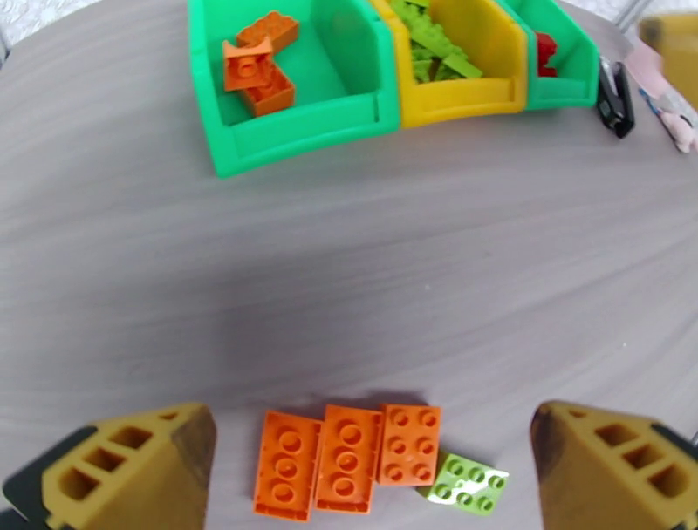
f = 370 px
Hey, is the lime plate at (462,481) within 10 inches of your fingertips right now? Yes
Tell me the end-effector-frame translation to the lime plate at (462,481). Right: 2.1 inches, down: 4.5 inches, forward: 1.4 inches
